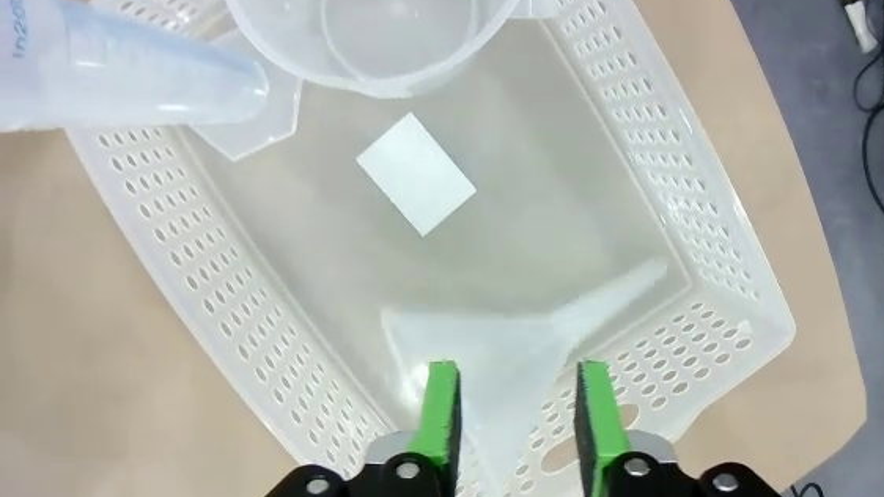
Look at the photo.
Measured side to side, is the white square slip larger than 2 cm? Yes
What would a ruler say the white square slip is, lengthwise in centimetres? 5.1
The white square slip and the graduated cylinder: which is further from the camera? white square slip
